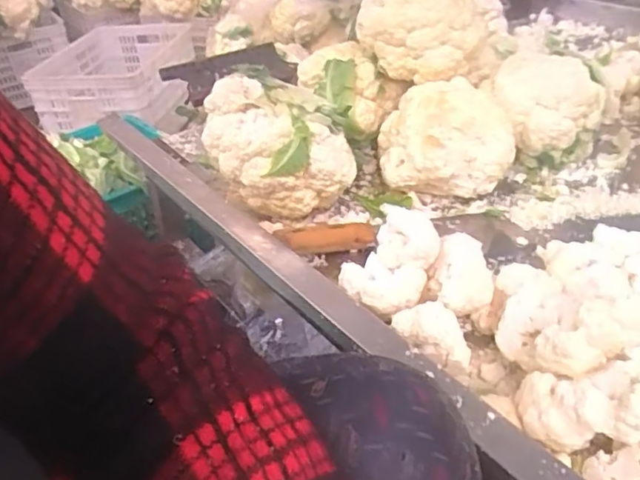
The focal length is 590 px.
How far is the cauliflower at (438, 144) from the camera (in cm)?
74.3
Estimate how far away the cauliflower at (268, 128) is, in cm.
70.7
